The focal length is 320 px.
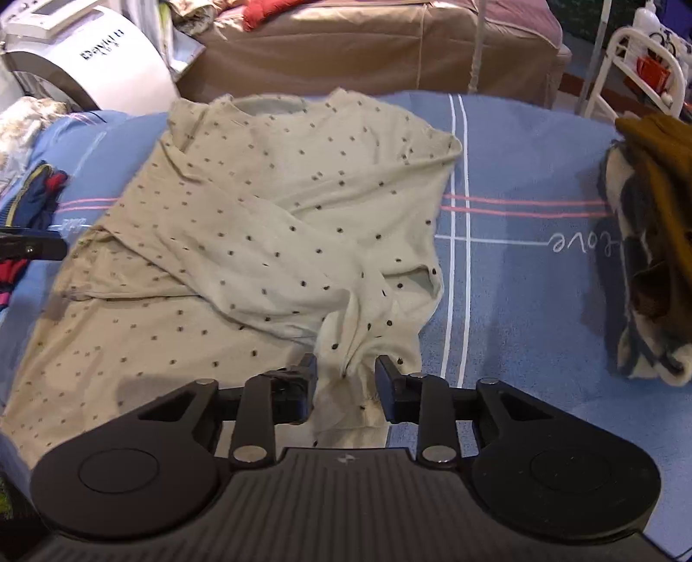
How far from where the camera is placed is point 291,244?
25.1cm

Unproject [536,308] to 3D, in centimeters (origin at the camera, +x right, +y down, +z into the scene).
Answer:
(14.4, 2.0, 21.5)

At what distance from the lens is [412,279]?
0.777ft

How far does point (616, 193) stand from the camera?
0.576 ft

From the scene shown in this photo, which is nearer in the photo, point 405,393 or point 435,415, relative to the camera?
point 435,415

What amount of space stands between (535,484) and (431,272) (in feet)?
0.64

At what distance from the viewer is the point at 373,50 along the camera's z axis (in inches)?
31.95

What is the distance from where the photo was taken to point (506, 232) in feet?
0.82

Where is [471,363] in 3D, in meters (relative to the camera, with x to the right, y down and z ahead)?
(0.086, 0.056, 0.207)

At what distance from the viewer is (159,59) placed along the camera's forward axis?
77.6cm

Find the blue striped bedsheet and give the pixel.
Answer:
(519, 268)

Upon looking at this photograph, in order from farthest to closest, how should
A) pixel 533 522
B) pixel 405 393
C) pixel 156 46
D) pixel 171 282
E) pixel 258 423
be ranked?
pixel 156 46 → pixel 171 282 → pixel 405 393 → pixel 258 423 → pixel 533 522

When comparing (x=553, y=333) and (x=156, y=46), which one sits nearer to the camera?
(x=553, y=333)

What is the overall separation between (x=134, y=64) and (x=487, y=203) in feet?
3.64

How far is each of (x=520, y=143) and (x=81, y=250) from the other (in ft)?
1.75

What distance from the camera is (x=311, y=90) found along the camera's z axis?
98.9 centimetres

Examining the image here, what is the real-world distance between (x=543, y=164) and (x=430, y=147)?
12.2cm

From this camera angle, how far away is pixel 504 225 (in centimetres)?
25.2
